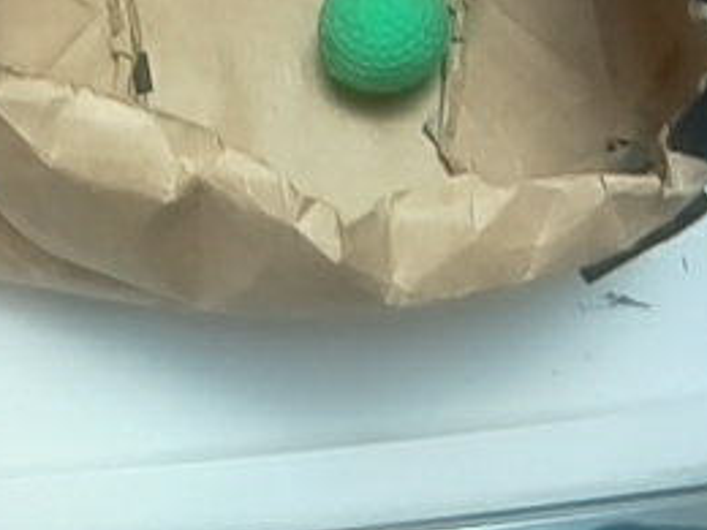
Query: How far does the camera sit from pixel (292, 44)?
Result: 34.0cm
Query: How far does the camera sit from pixel (227, 36)?
Result: 33.5cm
Query: How far does the camera sit from pixel (689, 485)?
Result: 36.1cm
Query: How far does the camera sit from pixel (208, 9)?
Result: 33.5cm
Query: How far does the camera sit from pixel (297, 101)?
Result: 33.7cm
Query: How far does the camera sit from pixel (664, 482)?
Result: 35.9cm
